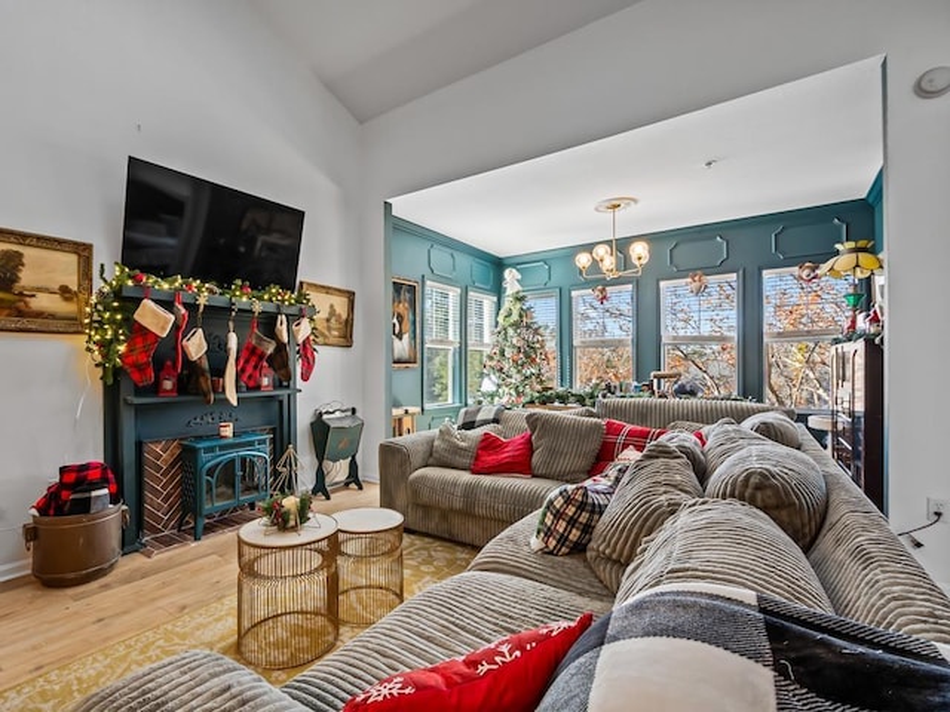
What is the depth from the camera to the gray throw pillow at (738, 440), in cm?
184.5
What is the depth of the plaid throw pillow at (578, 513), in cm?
174.4
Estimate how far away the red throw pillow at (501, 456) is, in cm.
310.4
